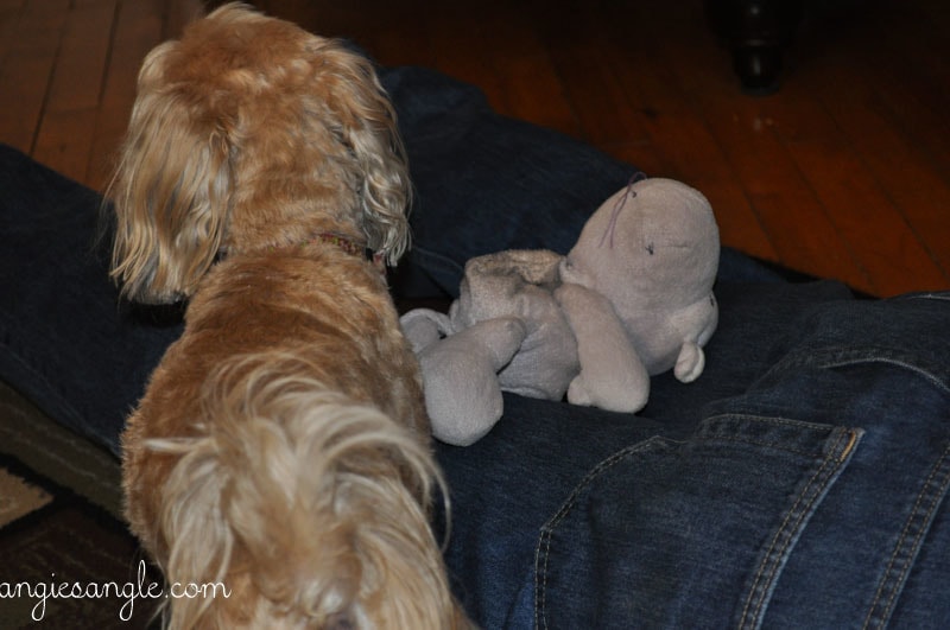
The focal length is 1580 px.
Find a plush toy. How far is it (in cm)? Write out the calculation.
Position in the image: (577, 315)
Edges: (425, 390), (717, 243)
Apparent size = √((717 − 425)² + (390 − 243)²) = 327 px
True size ≈ 20.0 cm
Distance = focal length × true size ÷ apparent size = 1580 × 20.0 ÷ 327 = 96.6 cm
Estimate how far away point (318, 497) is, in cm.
70.0
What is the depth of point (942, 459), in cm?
75.5
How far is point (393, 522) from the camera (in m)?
0.733
